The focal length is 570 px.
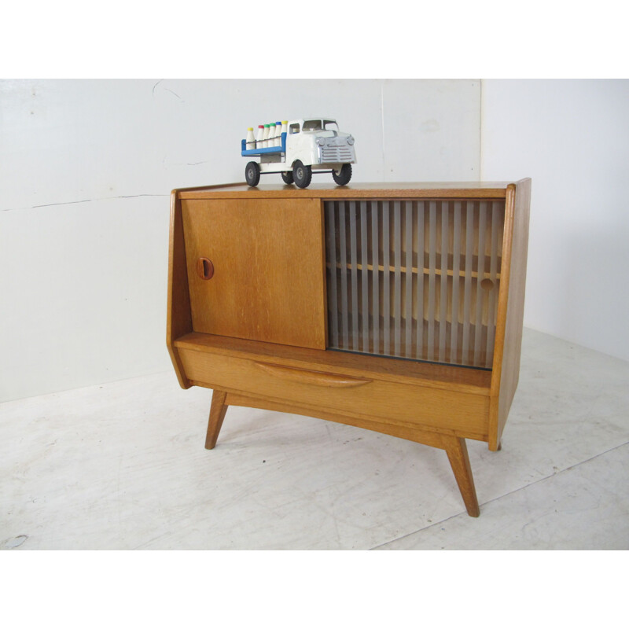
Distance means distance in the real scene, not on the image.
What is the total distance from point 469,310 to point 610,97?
157 cm

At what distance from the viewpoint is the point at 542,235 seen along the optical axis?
9.62ft

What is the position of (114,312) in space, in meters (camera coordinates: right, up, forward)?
(-0.92, 0.01, 2.63)

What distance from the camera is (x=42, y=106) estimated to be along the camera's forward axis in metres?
2.32

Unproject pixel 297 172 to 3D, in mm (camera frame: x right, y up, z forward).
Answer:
(-52, 435, 1758)

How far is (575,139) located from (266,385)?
1.93 meters

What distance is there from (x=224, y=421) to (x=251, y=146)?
1.03m

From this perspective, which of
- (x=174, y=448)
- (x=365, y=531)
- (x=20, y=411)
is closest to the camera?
(x=365, y=531)

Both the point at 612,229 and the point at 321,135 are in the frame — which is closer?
the point at 321,135

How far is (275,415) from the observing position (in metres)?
2.25

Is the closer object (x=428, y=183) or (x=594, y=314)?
(x=428, y=183)

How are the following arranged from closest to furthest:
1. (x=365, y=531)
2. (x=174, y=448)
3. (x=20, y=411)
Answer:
(x=365, y=531)
(x=174, y=448)
(x=20, y=411)

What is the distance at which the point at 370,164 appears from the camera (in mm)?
2932

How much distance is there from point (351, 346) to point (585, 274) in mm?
1577

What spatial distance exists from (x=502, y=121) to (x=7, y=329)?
2624mm

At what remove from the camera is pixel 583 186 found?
266cm

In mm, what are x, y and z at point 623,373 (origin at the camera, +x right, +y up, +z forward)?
(1307, -247, 2420)

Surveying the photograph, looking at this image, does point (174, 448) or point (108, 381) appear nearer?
point (174, 448)

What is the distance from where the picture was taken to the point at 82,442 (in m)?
2.11

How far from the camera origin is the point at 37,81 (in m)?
2.30

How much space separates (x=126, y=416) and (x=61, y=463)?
1.21 ft

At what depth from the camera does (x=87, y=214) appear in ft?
8.15

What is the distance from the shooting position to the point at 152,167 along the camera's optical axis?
99.8 inches
